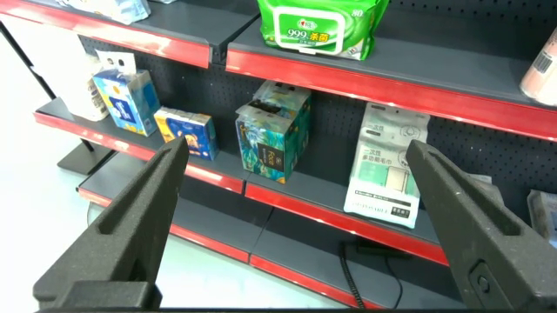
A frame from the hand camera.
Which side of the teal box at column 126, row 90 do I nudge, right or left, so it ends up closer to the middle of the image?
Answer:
Left.
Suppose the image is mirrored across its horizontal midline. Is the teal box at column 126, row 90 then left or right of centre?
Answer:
Left.
